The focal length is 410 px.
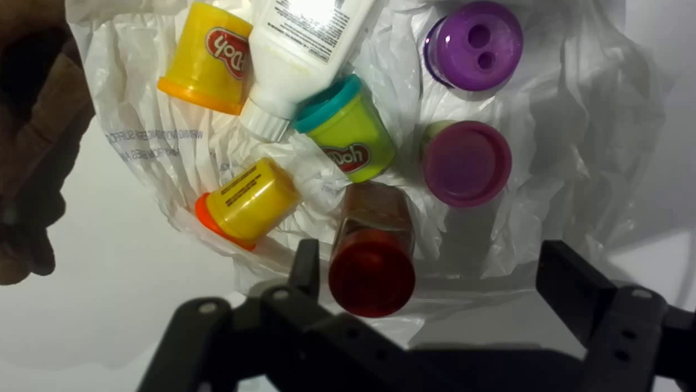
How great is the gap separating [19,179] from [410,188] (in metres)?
0.26

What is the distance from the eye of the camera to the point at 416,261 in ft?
0.98

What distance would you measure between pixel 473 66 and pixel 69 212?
31.7 centimetres

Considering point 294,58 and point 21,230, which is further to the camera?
point 21,230

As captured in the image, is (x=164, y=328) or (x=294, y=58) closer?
(x=294, y=58)

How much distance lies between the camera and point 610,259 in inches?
12.38

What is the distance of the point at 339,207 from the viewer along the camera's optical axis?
0.30m

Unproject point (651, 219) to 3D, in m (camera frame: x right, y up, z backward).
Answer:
(0.226, -0.017, -0.302)

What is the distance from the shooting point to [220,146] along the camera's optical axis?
0.28 m

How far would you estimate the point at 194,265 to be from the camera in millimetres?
337

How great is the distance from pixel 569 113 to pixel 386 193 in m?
0.12

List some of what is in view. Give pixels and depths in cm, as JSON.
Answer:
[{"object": "red-orange-lidded yellow tub", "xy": [260, 198], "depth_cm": 26.6}, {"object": "orange-lidded yellow tub", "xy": [209, 58], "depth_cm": 24.1}, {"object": "white bottle", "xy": [299, 61], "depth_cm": 24.3}, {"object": "green tub", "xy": [360, 137], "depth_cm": 25.1}, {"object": "pink-lidded tub", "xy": [466, 164], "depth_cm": 24.4}]

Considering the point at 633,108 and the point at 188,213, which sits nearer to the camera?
the point at 633,108

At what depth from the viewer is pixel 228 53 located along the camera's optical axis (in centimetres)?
24.5

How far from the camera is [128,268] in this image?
0.34 meters

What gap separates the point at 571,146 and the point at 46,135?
333 millimetres

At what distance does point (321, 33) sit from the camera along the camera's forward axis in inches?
9.34

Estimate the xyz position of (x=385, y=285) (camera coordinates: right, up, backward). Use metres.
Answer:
(0.018, -0.044, -0.200)
